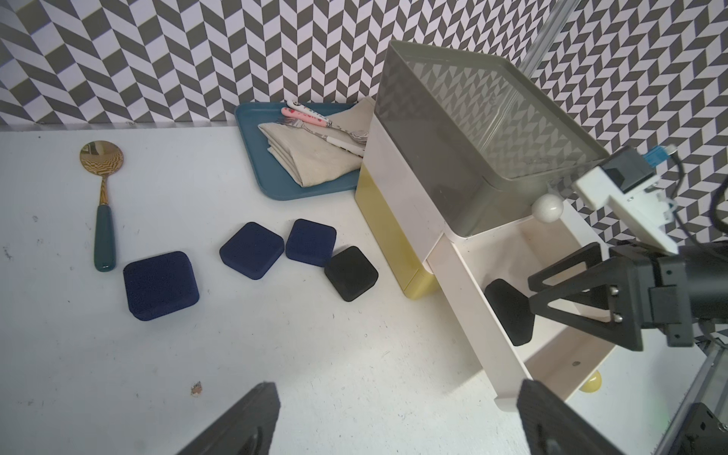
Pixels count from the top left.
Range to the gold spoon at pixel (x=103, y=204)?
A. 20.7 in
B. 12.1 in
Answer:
B. 12.1 in
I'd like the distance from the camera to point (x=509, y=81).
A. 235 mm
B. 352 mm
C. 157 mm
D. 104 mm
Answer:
B. 352 mm
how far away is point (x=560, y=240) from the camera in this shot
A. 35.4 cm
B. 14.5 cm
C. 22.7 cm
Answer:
A. 35.4 cm
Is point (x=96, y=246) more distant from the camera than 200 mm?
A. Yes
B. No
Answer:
A. Yes
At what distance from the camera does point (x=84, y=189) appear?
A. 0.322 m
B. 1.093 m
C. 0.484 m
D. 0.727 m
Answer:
A. 0.322 m
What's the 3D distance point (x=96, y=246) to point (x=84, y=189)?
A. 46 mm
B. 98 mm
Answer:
B. 98 mm
